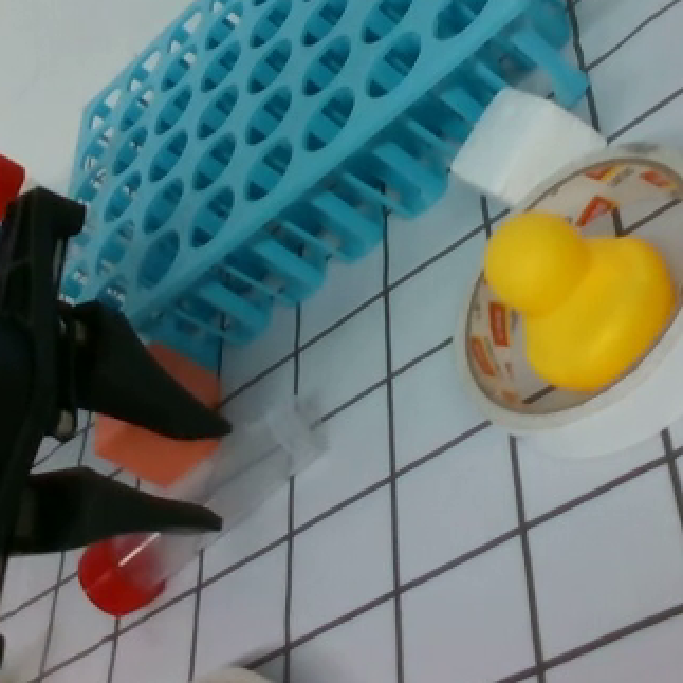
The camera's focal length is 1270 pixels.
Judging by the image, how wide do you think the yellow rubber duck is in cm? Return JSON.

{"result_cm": 3.9}

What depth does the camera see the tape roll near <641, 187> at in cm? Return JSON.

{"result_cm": 36.4}

